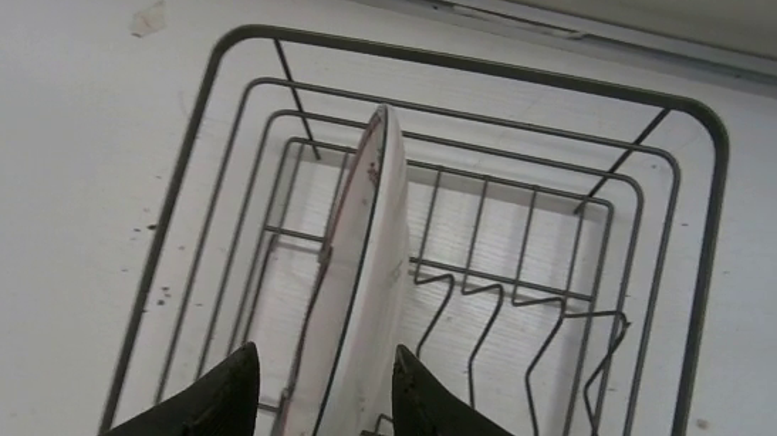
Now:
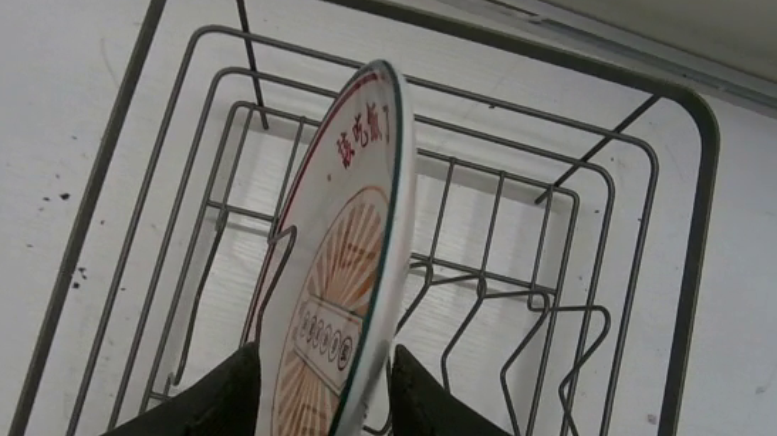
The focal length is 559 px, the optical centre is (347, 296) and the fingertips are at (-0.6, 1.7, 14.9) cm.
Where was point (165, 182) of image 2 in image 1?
[227, 211]
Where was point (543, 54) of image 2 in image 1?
[558, 82]
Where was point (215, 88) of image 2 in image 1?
[268, 128]
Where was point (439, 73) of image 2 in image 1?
[473, 102]
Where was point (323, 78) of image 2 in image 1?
[363, 115]
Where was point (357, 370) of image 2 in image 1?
[340, 363]
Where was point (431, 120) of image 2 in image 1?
[465, 144]
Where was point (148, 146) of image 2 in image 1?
[211, 181]
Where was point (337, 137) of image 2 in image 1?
[367, 166]
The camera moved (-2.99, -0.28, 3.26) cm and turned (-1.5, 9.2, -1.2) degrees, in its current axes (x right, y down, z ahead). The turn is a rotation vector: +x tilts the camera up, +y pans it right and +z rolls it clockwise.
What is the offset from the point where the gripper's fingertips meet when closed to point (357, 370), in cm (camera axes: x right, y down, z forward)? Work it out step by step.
Match in image 1: (340, 363)
Lens distortion: small
With the camera's turn undone = (340, 363) rotated by (1.5, -9.2, 1.2) degrees = (248, 348)
Parallax in x = 248 − 357 = -109 px
Pixels from centre = 248 − 347 = -99 px
Depth = (focal length × move right − pixels from centre × move ahead) ÷ parallax = (559 × (-2.99) − (-99) × 3.26) ÷ (-109) = (-1671.41 − (-322.74)) ÷ (-109) = -1348.67 ÷ (-109) = 12.4 cm
Right of the camera = (x − centre x) × depth ÷ focal length = (357 − 347) × 12.4 ÷ 559 = 0.2 cm
Down from the camera = (y − centre y) × depth ÷ focal length = (370 − 296) × 12.4 ÷ 559 = 1.6 cm
From the fingertips = (right, down, depth) − fingertips = (0.2, 1.6, 12.4) − (-0.6, 1.7, 14.9) = (0.8, -0.1, -2.5) cm
Between the fingers? no
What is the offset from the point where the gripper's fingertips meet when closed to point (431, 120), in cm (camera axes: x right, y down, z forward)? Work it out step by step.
Match in image 1: (465, 144)
Lens distortion: small
With the camera's turn undone = (465, 144) rotated by (1.5, -9.2, 1.2) degrees = (377, 133)
Parallax in x = 377 − 431 = -54 px
Pixels from centre = 377 − 347 = 30 px
Depth = (focal length × move right − pixels from centre × move ahead) ÷ parallax = (559 × (-2.99) − 30 × 3.26) ÷ (-54) = (-1671.41 − 97.8) ÷ (-54) = -1769.21 ÷ (-54) = 32.8 cm
Right of the camera = (x − centre x) × depth ÷ focal length = (431 − 347) × 32.8 ÷ 559 = 4.9 cm
Down from the camera = (y − centre y) × depth ÷ focal length = (120 − 296) × 32.8 ÷ 559 = -10.3 cm
From the fingertips = (right, down, depth) − fingertips = (4.9, -10.3, 32.8) − (-0.6, 1.7, 14.9) = (5.5, -12.0, 17.9) cm
Between the fingers? no
